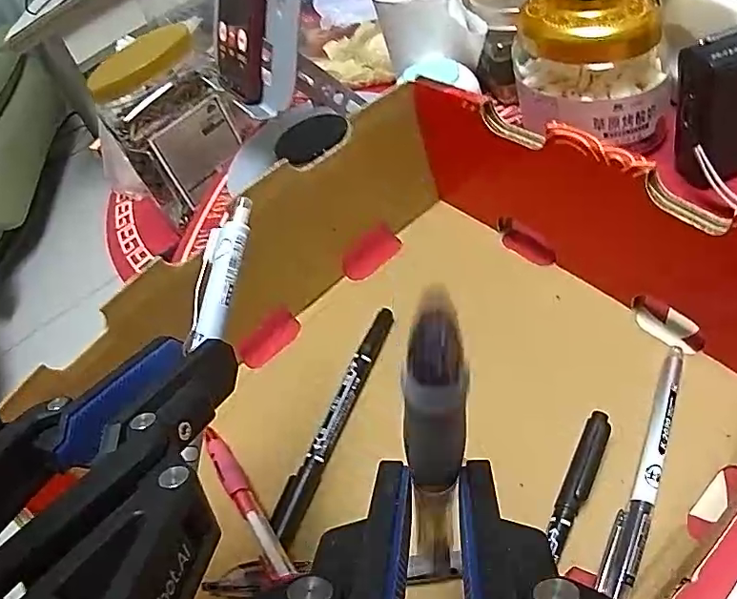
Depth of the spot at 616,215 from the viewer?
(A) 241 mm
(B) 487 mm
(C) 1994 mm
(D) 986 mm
(A) 241 mm
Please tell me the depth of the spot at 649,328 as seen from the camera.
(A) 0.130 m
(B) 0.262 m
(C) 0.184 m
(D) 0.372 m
(B) 0.262 m
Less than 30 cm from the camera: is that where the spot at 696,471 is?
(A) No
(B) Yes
(B) Yes
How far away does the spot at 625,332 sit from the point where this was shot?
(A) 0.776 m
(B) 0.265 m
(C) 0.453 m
(B) 0.265 m
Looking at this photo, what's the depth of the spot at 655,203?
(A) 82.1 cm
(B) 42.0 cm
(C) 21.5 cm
(C) 21.5 cm
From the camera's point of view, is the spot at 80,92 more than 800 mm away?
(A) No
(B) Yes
(B) Yes
